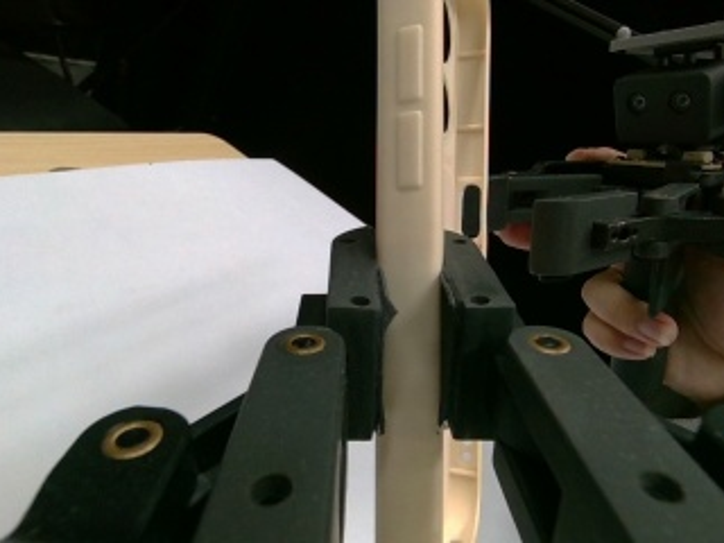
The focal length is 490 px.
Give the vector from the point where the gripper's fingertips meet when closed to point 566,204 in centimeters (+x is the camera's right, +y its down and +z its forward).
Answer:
(6.0, -2.5, 5.9)

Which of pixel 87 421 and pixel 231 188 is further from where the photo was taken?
pixel 231 188

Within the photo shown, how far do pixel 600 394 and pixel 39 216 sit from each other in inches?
14.76

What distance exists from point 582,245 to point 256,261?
0.294 metres

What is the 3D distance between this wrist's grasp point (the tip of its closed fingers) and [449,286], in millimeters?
25

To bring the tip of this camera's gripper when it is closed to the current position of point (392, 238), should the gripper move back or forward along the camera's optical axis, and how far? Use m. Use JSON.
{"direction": "back", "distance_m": 0.022}

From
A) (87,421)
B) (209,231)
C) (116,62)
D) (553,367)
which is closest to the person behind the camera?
(553,367)

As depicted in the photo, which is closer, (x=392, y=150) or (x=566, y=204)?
(x=392, y=150)

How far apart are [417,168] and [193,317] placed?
0.897 feet

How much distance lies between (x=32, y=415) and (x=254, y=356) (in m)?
0.127

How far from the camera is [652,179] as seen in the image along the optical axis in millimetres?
205

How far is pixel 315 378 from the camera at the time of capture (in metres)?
0.065

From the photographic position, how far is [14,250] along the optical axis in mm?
301

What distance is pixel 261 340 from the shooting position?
1.115ft

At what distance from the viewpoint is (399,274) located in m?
0.089

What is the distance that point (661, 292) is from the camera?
7.99 inches

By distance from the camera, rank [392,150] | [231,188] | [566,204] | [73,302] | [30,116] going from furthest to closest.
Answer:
[30,116], [231,188], [73,302], [566,204], [392,150]

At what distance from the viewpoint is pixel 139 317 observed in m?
0.305

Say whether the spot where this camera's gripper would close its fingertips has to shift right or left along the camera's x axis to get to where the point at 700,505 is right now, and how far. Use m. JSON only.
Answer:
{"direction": "right", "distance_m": 0.019}

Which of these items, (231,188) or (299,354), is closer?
(299,354)

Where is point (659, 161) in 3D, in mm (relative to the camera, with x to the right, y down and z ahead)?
(129, -48, 210)

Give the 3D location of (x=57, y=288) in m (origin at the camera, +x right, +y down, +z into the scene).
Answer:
(-0.181, 0.010, 0.293)

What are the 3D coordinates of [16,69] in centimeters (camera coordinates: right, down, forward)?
(-67.0, -39.3, 95.4)

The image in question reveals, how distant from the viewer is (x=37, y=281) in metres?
0.290

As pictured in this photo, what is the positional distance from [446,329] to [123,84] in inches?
46.97

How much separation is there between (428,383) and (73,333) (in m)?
0.251

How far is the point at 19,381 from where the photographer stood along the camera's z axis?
0.236 metres
